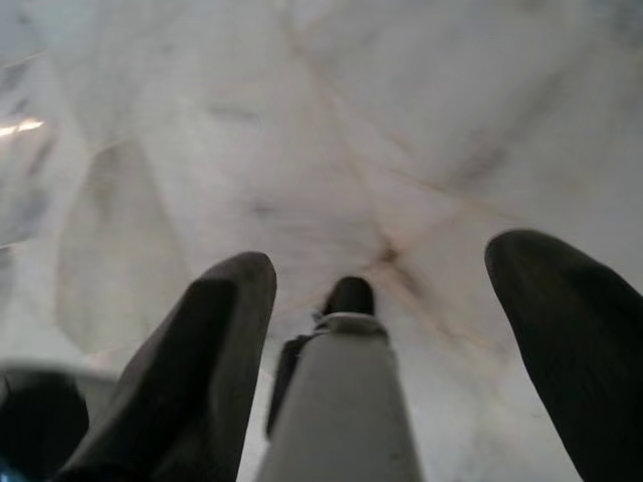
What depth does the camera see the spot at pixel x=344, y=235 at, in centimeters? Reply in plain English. The range from the camera to the spot at pixel x=344, y=235 is 62.9 cm.
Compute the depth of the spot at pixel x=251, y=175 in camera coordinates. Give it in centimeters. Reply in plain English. The range from the camera to the spot at pixel x=251, y=175 is 64.9 cm.
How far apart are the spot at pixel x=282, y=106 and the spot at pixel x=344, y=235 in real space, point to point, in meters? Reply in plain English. Measured in 3D, the distance from the spot at pixel x=282, y=106 to the spot at pixel x=344, y=235 is 0.228 m.
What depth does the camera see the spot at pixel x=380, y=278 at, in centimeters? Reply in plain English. From the viewpoint of this photo, the spot at pixel x=380, y=278 is 62.0 cm away.
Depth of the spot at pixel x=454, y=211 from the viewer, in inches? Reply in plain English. The depth of the spot at pixel x=454, y=211 is 24.0 in.
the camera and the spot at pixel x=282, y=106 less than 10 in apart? no
